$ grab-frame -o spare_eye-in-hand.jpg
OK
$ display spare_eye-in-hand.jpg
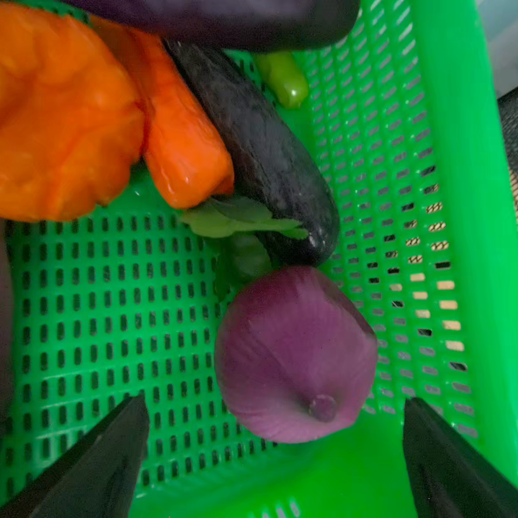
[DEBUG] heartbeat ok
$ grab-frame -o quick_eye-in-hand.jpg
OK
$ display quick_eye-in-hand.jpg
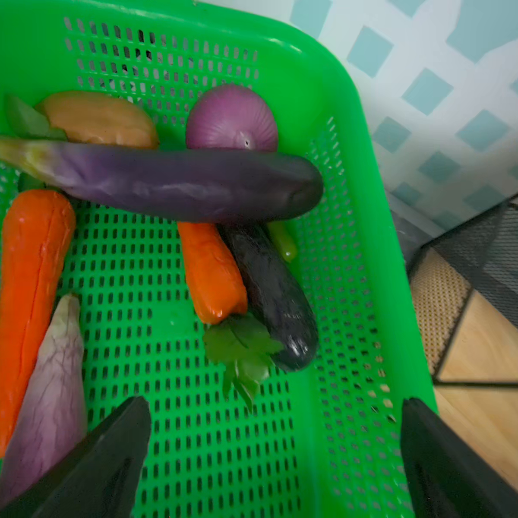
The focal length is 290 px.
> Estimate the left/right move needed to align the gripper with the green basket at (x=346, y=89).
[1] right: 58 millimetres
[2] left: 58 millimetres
1
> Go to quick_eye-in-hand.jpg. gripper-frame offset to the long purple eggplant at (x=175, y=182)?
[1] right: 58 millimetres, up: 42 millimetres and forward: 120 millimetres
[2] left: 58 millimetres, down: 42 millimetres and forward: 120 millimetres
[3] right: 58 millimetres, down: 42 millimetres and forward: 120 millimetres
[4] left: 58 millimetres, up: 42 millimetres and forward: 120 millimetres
4
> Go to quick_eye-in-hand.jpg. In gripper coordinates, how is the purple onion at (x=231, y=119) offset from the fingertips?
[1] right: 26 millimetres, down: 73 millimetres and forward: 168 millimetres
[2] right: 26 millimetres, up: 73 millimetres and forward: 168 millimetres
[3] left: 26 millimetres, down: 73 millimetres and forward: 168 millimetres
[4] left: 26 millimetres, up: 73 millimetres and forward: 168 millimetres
4
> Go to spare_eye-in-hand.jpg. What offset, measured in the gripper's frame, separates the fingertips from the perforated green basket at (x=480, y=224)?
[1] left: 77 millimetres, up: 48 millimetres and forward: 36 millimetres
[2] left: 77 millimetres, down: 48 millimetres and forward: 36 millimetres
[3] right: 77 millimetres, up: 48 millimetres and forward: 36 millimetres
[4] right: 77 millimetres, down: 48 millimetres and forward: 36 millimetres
3
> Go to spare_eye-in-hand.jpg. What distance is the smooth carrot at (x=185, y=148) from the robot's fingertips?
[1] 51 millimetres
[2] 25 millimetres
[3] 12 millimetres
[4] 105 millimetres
4
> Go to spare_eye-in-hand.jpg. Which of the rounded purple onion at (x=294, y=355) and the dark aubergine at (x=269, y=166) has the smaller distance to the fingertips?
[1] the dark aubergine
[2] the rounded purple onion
2
